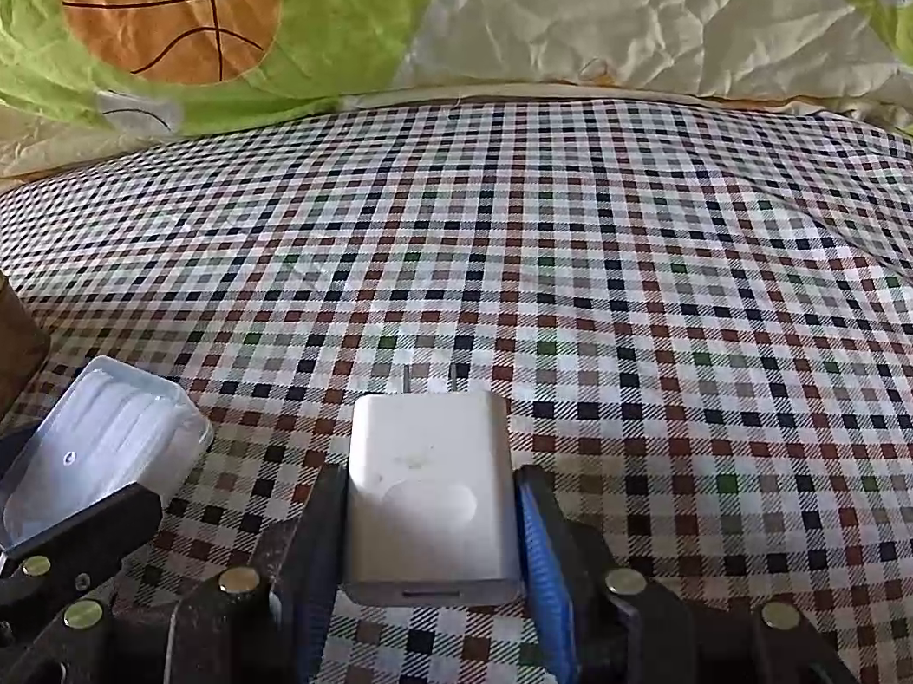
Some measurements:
- With the gripper opened to 0.016 m, will the white charger plug fit between the fingers? True or false?
- false
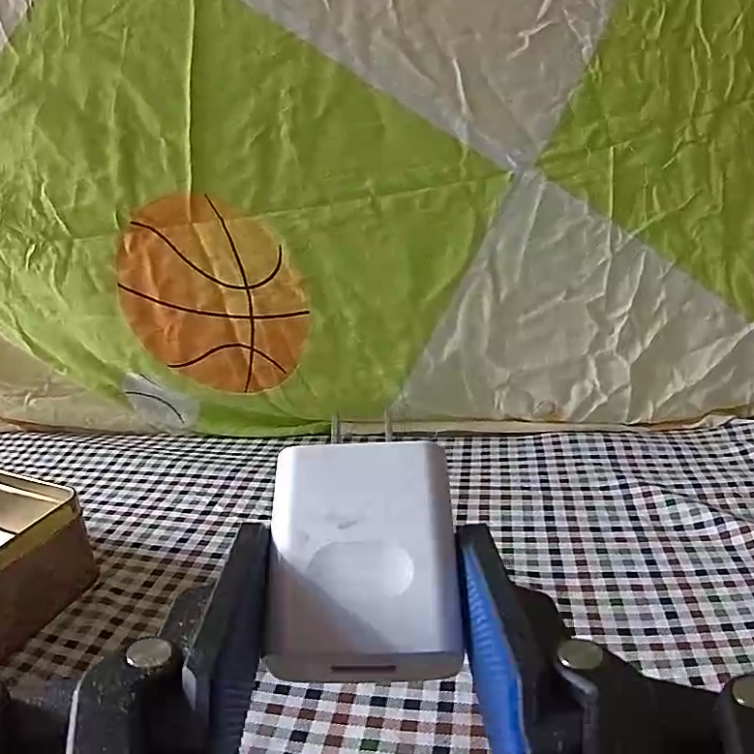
- With the gripper opened to 0.08 m, will the white charger fit between the fingers? True or false?
- true
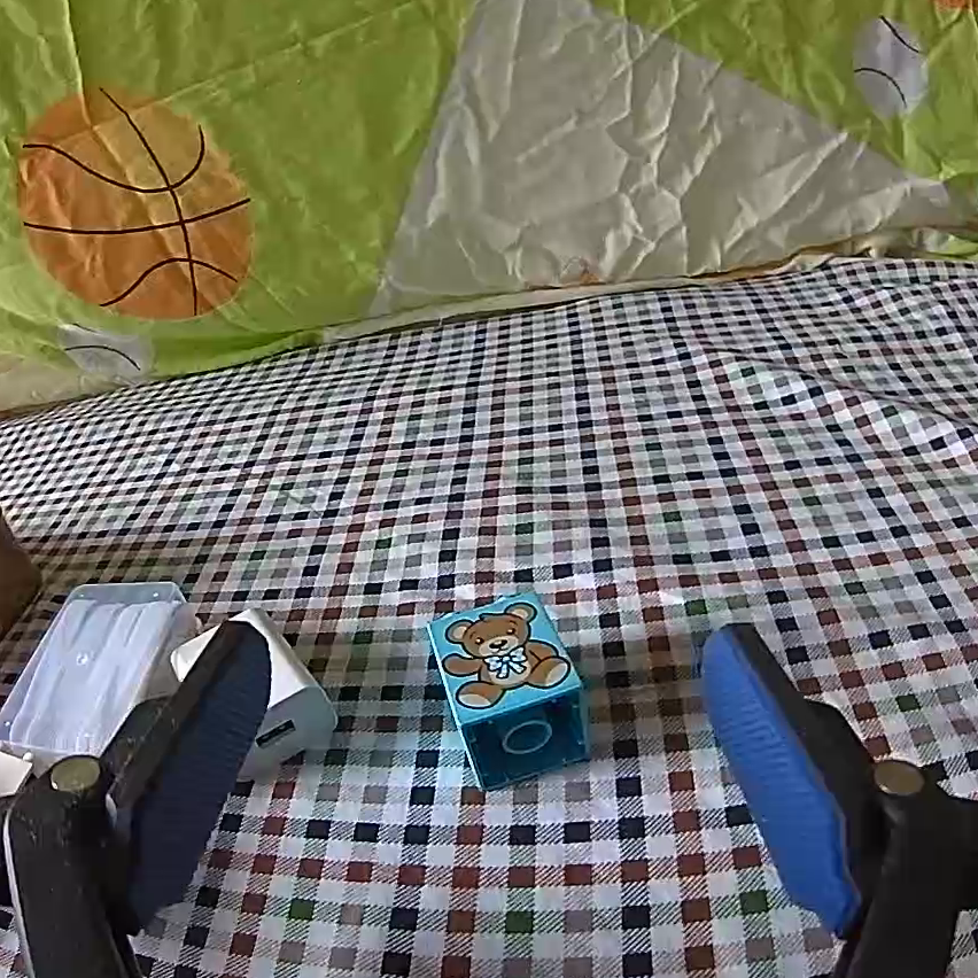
- With the gripper opened to 0.053 m, will the blue block at (504, 666) fit between the fingers? True or false?
- true
